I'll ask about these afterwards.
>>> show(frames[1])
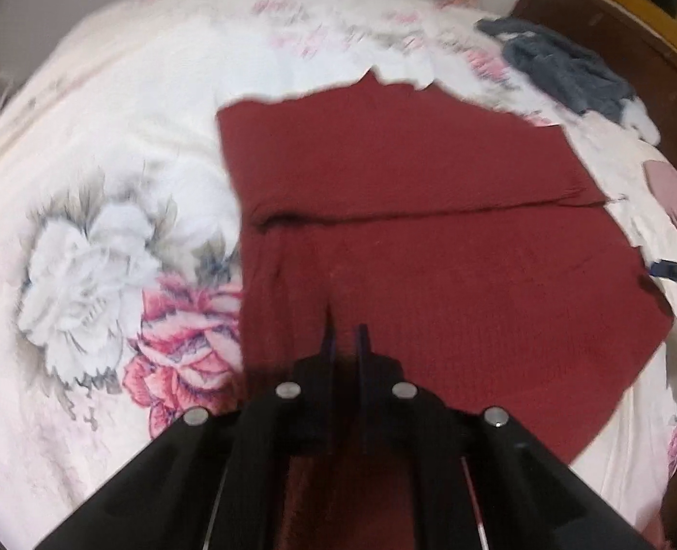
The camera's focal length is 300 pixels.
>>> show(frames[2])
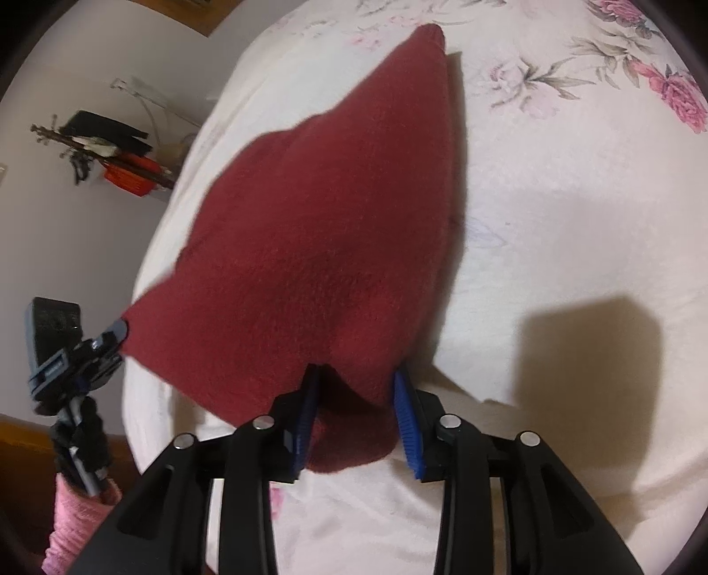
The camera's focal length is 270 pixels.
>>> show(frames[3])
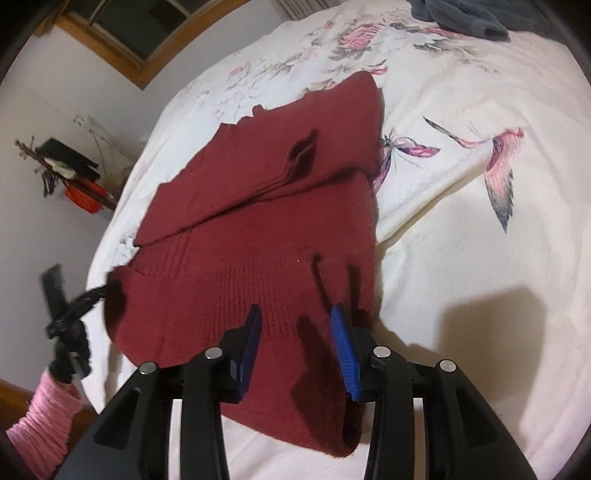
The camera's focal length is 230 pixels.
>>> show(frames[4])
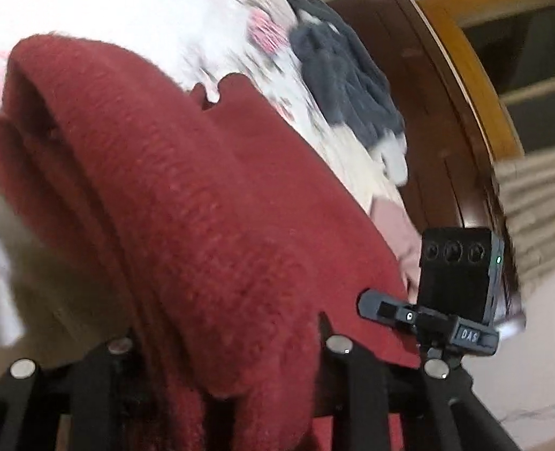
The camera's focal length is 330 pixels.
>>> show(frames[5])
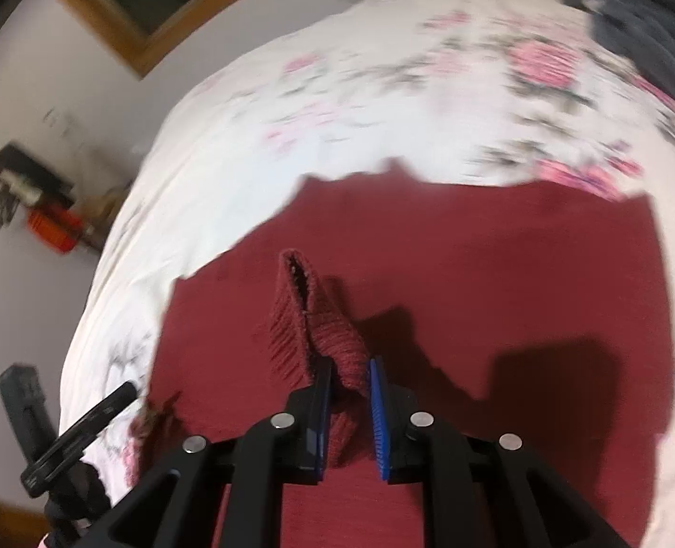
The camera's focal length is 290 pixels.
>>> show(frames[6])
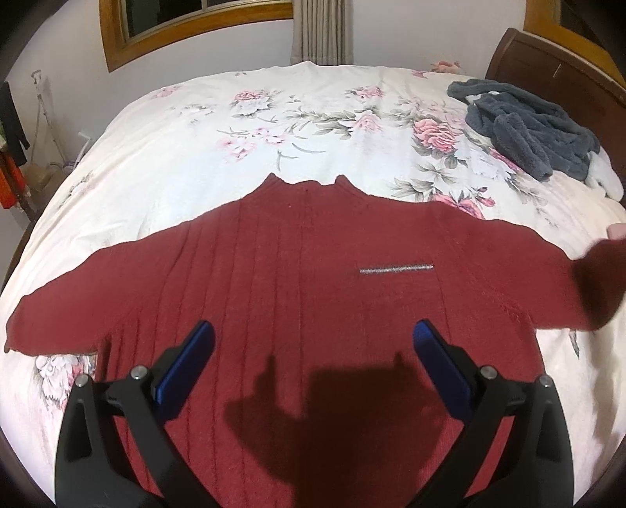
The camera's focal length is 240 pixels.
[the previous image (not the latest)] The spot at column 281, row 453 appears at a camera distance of 0.07 meters.
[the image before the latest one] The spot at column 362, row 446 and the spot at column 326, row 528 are 0.08 meters apart.
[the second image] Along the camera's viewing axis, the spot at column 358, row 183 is 0.13 meters out.
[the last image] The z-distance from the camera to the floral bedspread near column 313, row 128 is 0.47 meters.
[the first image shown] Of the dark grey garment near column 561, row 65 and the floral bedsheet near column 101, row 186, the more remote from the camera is the dark grey garment.
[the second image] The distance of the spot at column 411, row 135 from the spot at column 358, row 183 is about 0.05 meters.
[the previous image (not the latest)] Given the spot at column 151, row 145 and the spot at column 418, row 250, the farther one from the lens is the spot at column 151, row 145.
